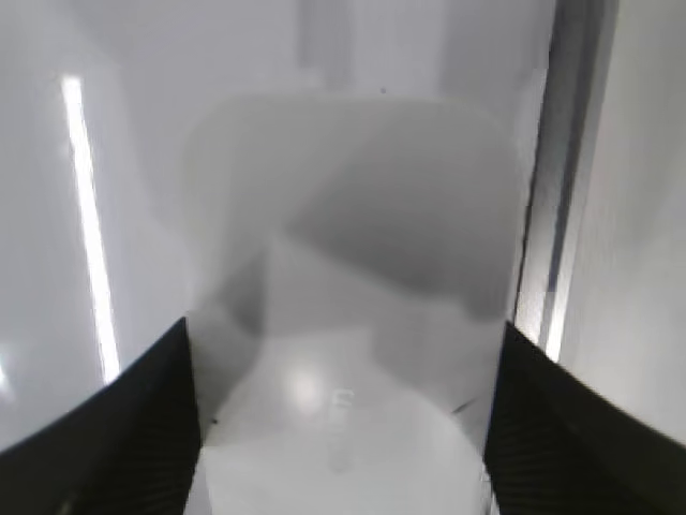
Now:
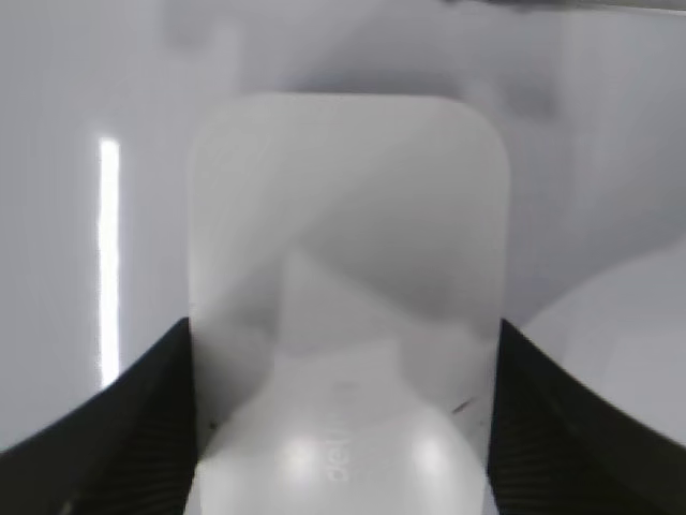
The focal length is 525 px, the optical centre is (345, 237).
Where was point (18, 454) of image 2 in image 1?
on the gripper
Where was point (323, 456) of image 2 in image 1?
out of view
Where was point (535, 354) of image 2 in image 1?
on the gripper
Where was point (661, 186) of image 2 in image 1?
out of view
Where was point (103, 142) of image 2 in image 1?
out of view
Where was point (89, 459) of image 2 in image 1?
on the gripper
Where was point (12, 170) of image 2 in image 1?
out of view
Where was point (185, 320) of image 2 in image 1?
on the gripper
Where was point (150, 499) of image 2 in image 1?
on the gripper
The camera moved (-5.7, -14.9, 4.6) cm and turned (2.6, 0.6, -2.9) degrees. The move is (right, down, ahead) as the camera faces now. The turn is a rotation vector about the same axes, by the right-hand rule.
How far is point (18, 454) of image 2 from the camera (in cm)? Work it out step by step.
Match in image 1: it moves with the camera, so can't triangulate
Estimated depth ≈ 6.9 cm
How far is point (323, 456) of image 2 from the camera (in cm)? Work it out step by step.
Match in image 1: out of view, so can't triangulate
Estimated depth ≈ 11.1 cm
